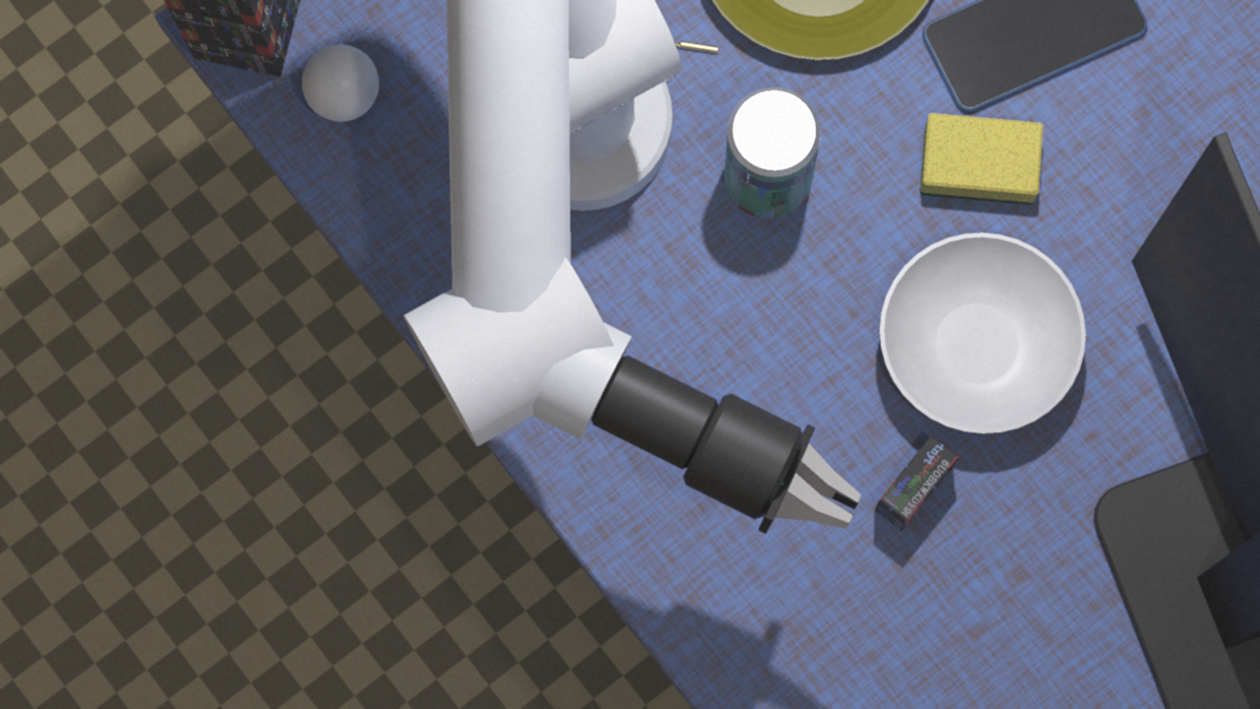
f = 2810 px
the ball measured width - 6 cm.
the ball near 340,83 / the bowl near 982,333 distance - 51 cm.
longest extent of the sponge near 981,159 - 9 cm.
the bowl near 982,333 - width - 15 cm.
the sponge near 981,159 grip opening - 6 cm.
